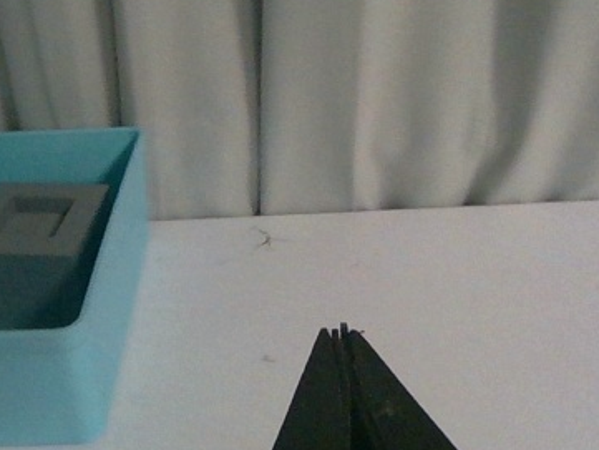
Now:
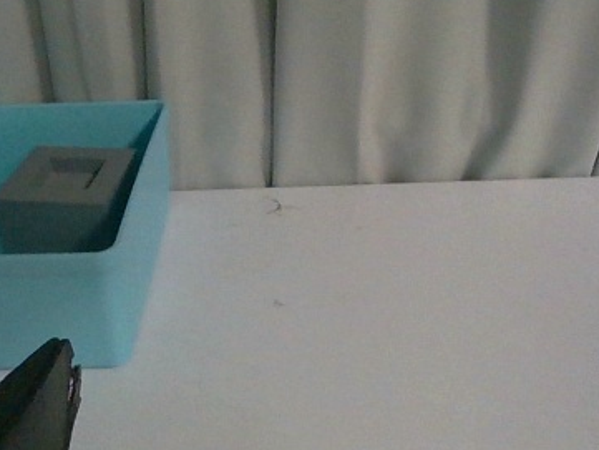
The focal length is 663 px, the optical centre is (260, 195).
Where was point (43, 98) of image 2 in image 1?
[5, 123]
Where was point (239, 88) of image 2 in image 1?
[223, 112]
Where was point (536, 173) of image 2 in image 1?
[546, 196]
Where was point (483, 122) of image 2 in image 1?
[488, 142]
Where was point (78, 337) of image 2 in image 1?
[44, 413]
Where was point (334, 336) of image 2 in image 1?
hidden
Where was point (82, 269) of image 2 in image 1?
[42, 346]
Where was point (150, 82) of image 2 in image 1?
[123, 103]
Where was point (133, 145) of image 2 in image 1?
[105, 179]
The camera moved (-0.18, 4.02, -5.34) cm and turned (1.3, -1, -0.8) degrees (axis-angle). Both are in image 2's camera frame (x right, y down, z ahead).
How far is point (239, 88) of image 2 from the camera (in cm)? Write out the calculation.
Same point in image 1: (223, 112)
Lens distortion: small
Without the rotation = (223, 112) rotated by (-1.3, 1, 0.8) degrees = (236, 127)
Shift in y = 127 - 88 = 39 px
Pixels from centre = 127 - 195 = -68 px
Depth = (focal length * move down - pixels from centre * move ahead) / shift = (663 * 4.02 - (-68) * (-5.34)) / 39 = (2665.26 - 363.12) / 39 = 2302.14 / 39 = 59.0 cm
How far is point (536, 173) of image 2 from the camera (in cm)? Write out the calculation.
Same point in image 1: (546, 196)
Lens distortion: small
Without the rotation = (546, 196) rotated by (-1.3, 1, 0.8) degrees = (560, 215)
Shift in y = 215 - 173 = 42 px
Pixels from centre = 215 - 195 = 20 px
Depth = (focal length * move down - pixels from centre * move ahead) / shift = (663 * 4.02 - 20 * (-5.34)) / 42 = (2665.26 - (-106.8)) / 42 = 2772.06 / 42 = 66.0 cm
